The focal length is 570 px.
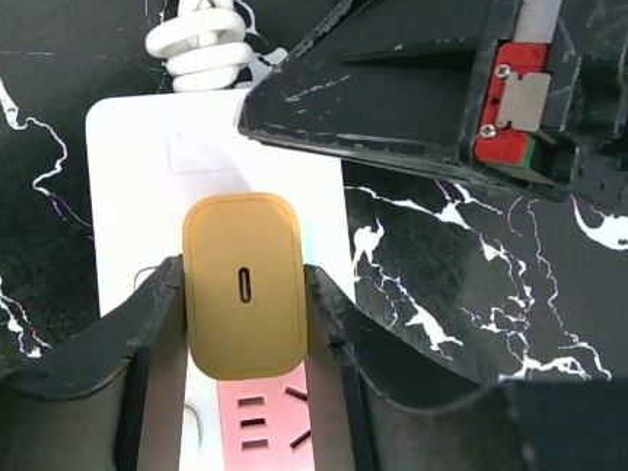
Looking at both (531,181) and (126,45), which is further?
(126,45)

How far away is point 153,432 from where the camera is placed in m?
0.088

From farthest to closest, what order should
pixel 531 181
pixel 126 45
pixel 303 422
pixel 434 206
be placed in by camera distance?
pixel 434 206
pixel 126 45
pixel 303 422
pixel 531 181

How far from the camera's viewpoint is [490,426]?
46 mm

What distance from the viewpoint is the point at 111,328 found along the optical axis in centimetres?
9.3

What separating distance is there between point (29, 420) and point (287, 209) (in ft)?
0.321

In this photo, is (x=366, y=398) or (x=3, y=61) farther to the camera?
(x=3, y=61)

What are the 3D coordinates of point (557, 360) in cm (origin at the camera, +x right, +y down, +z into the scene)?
(9.1, 4.7, 22.4)

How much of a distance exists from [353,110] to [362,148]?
0.65 inches

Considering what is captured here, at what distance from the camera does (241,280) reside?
0.136 metres

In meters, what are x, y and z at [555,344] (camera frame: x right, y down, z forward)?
(0.090, 0.041, 0.224)

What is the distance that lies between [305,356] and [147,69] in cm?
12.2

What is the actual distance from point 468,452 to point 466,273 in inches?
6.86

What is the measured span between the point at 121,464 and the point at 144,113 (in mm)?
123

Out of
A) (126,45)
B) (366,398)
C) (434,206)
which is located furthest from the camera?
(434,206)

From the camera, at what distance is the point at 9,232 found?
18.7cm

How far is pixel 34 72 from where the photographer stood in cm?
19.0

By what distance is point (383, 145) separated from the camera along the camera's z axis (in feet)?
0.408

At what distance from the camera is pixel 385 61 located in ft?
0.445

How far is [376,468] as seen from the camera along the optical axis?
0.069 metres

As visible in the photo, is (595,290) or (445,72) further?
(595,290)

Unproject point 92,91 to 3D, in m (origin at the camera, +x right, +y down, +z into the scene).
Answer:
(-0.079, -0.052, 0.194)

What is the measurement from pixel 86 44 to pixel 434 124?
0.441 ft
